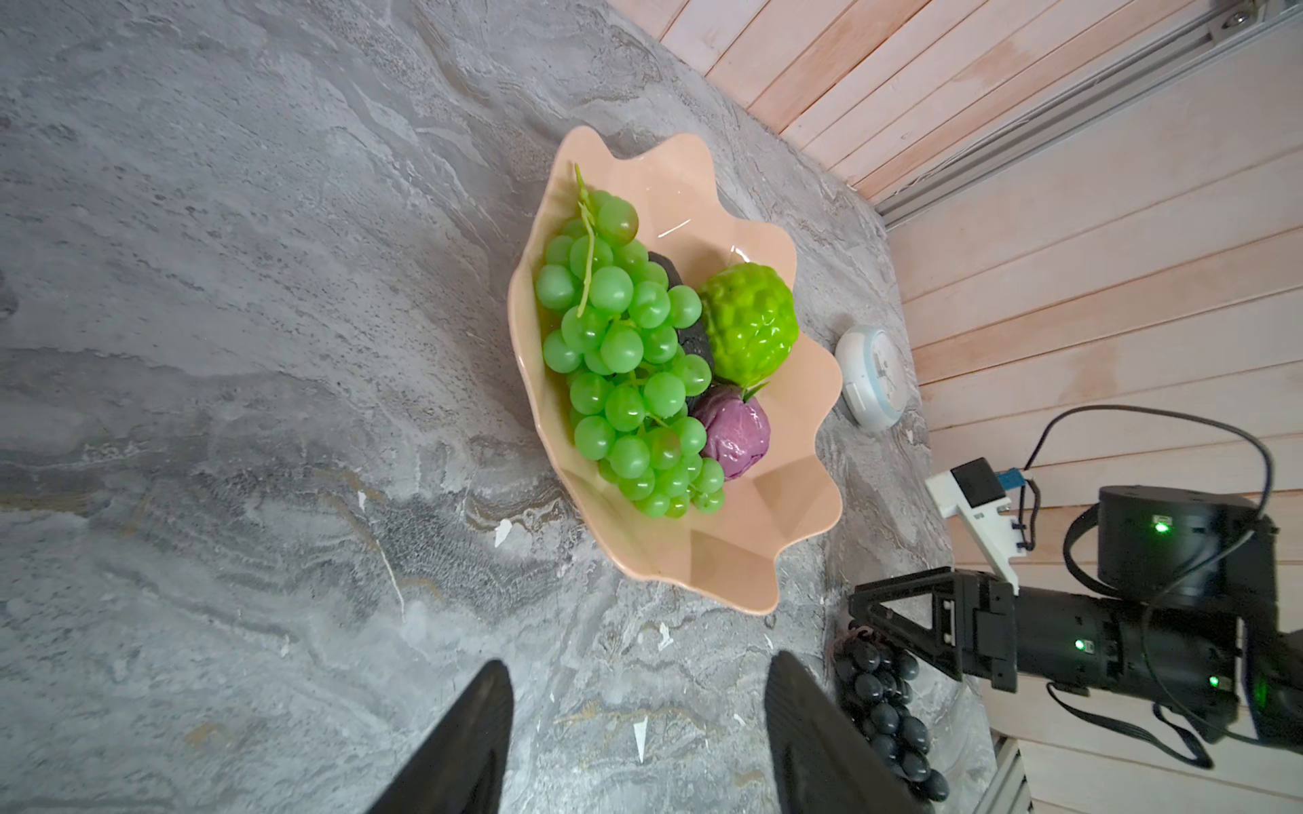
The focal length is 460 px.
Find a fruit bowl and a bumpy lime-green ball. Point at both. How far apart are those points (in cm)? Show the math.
Fruit bowl: pixel (716, 552), depth ≈ 25.1 cm
Bumpy lime-green ball: pixel (748, 309), depth ≈ 25.0 cm
Difference across the image ≈ 12.6 cm
Depth difference = 25.1 - 25.0 = 0.1 cm
Total distance = sqrt(difference across the image^2 + depth difference^2) = sqrt(12.6^2 + 0.1^2) = 12.6 cm
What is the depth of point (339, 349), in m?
0.191
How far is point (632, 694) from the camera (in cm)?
24.6
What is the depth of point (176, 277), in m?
0.163
